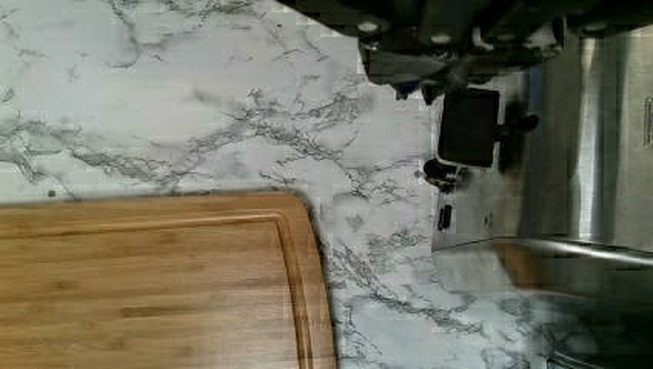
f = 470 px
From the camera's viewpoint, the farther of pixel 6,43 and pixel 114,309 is pixel 6,43.
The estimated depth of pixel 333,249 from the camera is 37.2 centimeters.
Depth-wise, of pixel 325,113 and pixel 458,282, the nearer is pixel 458,282.
